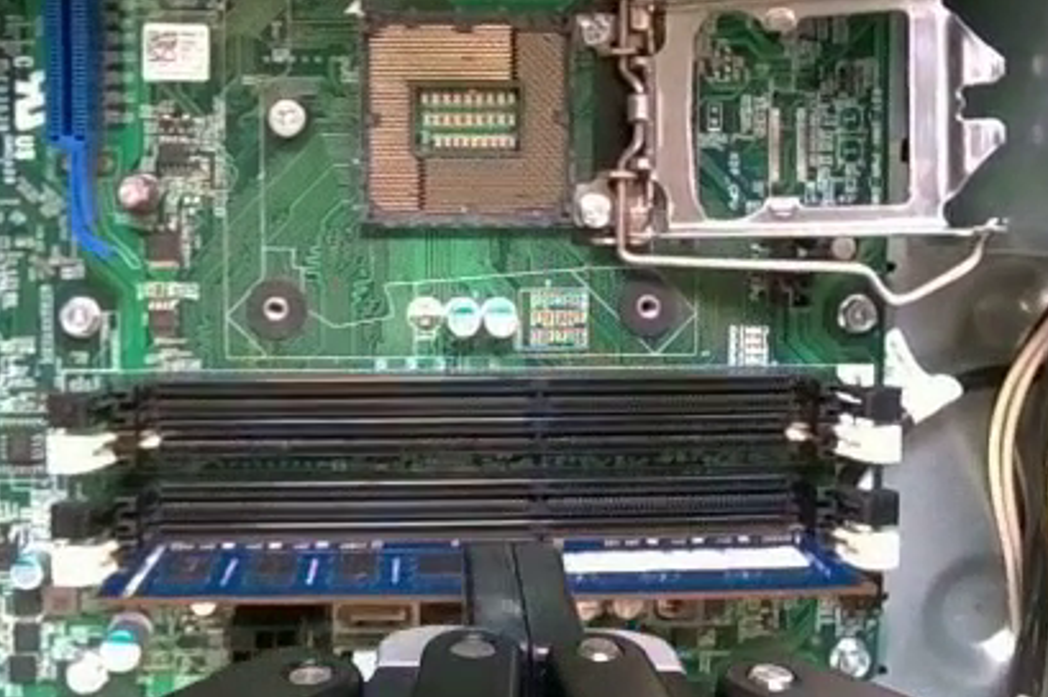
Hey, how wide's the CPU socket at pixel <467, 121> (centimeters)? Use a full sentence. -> Side to side, the width of the CPU socket at pixel <467, 121> is about 4.0 centimeters.
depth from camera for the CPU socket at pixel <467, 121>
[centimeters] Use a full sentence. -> The distance from the camera to the CPU socket at pixel <467, 121> is 20.2 centimeters.
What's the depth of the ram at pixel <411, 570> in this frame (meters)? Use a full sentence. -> The ram at pixel <411, 570> appears at a camera distance of 0.187 meters.
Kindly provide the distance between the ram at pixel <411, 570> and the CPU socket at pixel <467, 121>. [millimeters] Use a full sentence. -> The estimated distance from the CPU socket at pixel <467, 121> to the ram at pixel <411, 570> is 87 millimeters.
